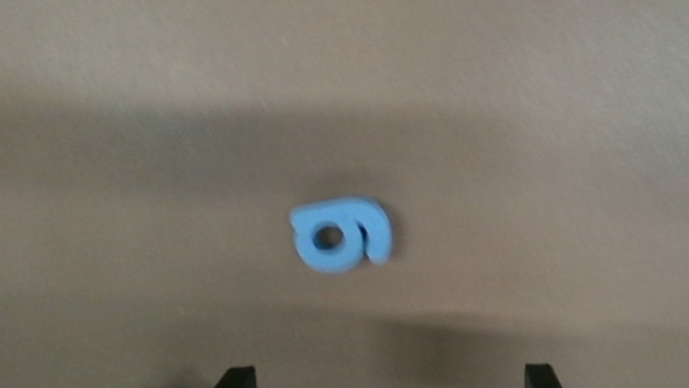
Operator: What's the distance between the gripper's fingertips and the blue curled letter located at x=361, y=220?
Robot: 5.5 cm.
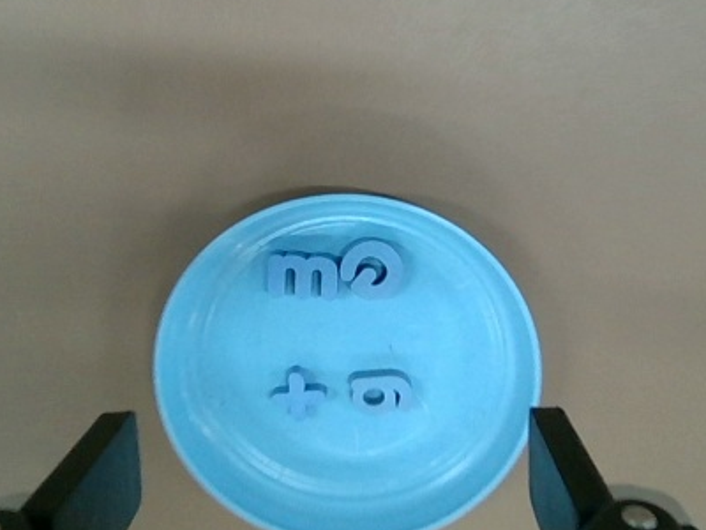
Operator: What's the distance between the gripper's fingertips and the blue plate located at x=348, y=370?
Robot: 20.5 cm.
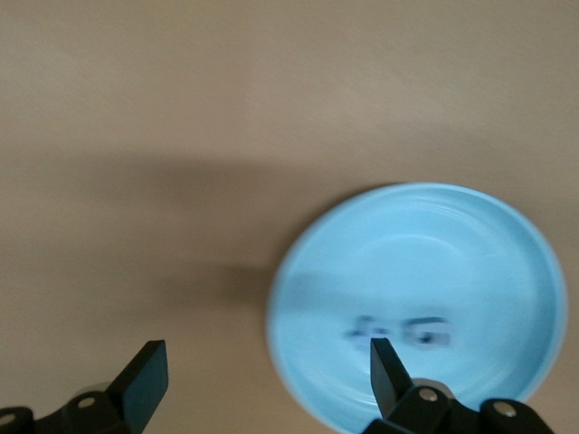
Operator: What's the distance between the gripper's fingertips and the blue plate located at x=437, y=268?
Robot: 14.4 cm.
